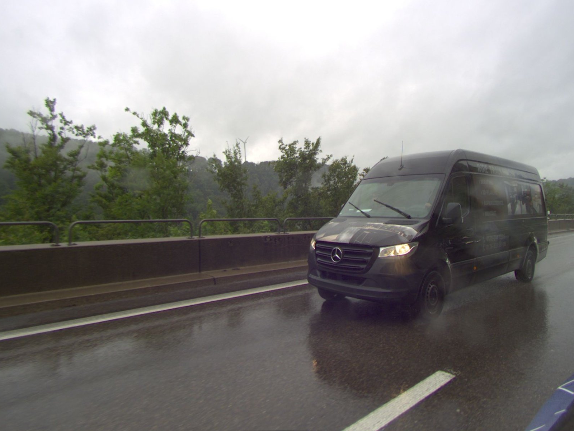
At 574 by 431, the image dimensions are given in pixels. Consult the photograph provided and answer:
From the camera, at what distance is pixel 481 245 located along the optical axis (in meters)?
6.12

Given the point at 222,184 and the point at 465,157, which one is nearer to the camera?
the point at 465,157

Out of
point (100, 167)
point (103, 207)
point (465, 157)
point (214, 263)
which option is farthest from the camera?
point (103, 207)

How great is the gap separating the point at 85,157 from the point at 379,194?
1618 centimetres

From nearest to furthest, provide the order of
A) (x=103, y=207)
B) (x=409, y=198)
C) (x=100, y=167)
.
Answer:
1. (x=409, y=198)
2. (x=100, y=167)
3. (x=103, y=207)

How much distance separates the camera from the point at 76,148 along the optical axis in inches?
666

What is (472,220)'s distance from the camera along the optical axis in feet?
18.7

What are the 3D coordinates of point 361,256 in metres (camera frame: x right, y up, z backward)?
(1.06, -0.56, -5.09)

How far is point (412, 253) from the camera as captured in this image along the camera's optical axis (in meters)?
4.83

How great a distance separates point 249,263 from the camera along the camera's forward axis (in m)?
8.49

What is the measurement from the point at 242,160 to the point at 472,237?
12792 mm

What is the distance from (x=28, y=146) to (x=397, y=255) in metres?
19.3

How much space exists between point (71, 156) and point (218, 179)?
7.17m

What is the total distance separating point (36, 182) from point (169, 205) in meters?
6.66

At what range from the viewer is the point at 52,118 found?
17.0 metres

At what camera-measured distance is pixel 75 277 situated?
6096 millimetres

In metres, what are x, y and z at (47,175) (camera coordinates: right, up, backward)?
(-10.64, 1.70, -15.75)

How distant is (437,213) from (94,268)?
578cm

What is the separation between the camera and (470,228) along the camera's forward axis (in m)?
5.57

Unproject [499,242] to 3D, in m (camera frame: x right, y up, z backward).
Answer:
(3.85, -0.46, -6.50)

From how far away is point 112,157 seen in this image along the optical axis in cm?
2024

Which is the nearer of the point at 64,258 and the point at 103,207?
the point at 64,258

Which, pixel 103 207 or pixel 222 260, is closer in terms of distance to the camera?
pixel 222 260
